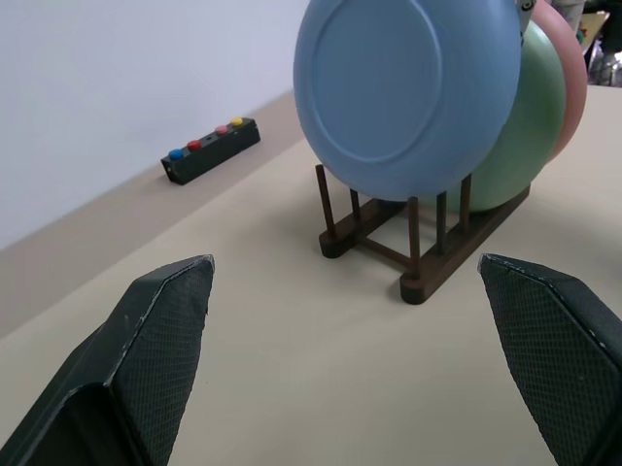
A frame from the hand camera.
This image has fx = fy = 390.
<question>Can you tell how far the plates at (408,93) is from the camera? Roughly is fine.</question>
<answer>The plates at (408,93) sits about 9 inches away.</answer>
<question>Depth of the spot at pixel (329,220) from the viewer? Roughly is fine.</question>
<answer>That's 14 inches.</answer>
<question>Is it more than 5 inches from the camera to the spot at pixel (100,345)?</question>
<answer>Nope.</answer>
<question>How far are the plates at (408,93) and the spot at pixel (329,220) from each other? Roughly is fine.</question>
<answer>Roughly 6 inches.</answer>
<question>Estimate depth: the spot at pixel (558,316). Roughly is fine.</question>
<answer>Its depth is about 3 inches.</answer>
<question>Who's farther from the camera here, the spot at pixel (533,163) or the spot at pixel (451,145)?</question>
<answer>Farther: the spot at pixel (533,163)</answer>
